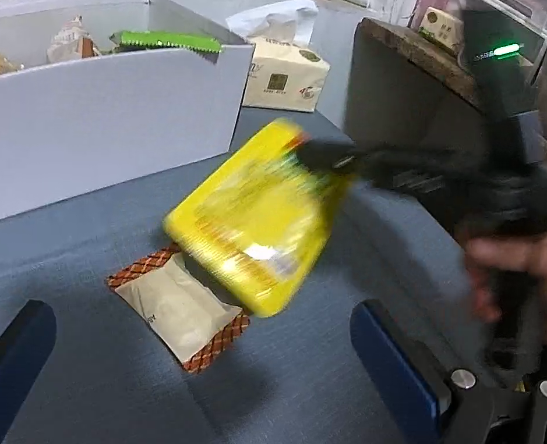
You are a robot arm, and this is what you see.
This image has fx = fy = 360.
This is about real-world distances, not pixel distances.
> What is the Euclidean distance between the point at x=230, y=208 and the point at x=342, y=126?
0.752m
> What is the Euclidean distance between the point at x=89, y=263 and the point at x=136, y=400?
0.103m
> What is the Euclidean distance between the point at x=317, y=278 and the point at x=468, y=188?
0.158m
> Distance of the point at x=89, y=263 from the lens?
0.225m
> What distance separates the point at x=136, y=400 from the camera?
0.176m
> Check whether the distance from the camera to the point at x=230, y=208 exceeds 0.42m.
no
